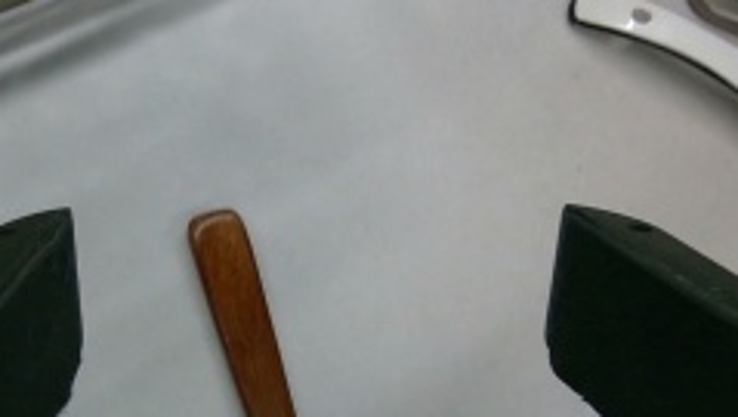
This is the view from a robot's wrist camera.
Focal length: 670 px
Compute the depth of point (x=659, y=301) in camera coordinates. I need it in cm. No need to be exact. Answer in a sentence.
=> The range from the camera to point (x=659, y=301) is 8 centimeters.
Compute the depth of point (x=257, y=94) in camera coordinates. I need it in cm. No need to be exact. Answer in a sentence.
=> The range from the camera to point (x=257, y=94) is 20 centimeters.
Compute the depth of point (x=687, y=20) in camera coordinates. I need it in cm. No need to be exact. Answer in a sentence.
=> The range from the camera to point (x=687, y=20) is 24 centimeters.
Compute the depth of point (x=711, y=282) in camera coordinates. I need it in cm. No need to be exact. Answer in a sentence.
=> The range from the camera to point (x=711, y=282) is 8 centimeters.
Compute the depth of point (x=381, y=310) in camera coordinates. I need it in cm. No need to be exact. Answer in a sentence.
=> The range from the camera to point (x=381, y=310) is 19 centimeters.
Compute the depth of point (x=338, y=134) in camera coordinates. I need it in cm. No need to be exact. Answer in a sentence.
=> The range from the camera to point (x=338, y=134) is 20 centimeters.
